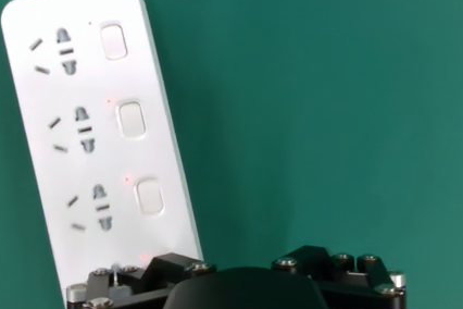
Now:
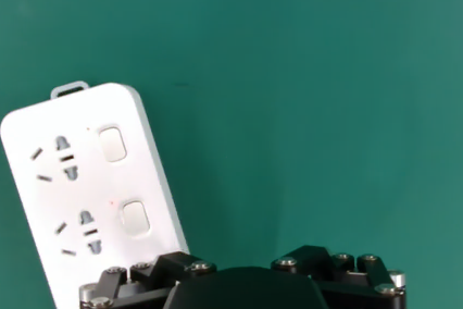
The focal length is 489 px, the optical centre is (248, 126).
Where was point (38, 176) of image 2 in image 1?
[36, 68]
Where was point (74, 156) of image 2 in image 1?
[74, 50]
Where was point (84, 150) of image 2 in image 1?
[84, 46]
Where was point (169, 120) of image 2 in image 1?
[172, 31]
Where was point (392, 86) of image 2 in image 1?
[402, 15]
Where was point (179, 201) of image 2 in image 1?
[177, 115]
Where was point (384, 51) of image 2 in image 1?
out of view
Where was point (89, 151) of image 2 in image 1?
[90, 47]
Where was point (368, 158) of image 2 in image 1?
[372, 86]
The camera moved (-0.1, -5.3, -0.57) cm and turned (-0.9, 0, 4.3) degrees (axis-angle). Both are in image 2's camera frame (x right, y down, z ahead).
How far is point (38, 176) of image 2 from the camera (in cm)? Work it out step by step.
In image 1: (36, 68)
Lens distortion: small
Corrected for the turn = (36, 68) rotated by (0.9, 0, -4.3) degrees = (32, 76)
Shift in y = 76 - 176 = -100 px
Pixels from centre = 76 - 126 = -50 px
Depth = (focal length * move down - pixels from centre * move ahead) / shift = (489 * (-5.3) - (-50) * (-0.57)) / (-100) = (-2591.7 - 28.5) / (-100) = -2620.2 / (-100) = 26.2 cm
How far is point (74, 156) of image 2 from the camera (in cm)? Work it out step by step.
In image 1: (74, 50)
Lens distortion: small
Corrected for the turn = (74, 50) rotated by (0.9, 0, -4.3) degrees = (68, 55)
Shift in y = 55 - 156 = -101 px
Pixels from centre = 55 - 126 = -71 px
Depth = (focal length * move down - pixels from centre * move ahead) / shift = (489 * (-5.3) - (-71) * (-0.57)) / (-101) = (-2591.7 - 40.47) / (-101) = -2632.17 / (-101) = 26.1 cm
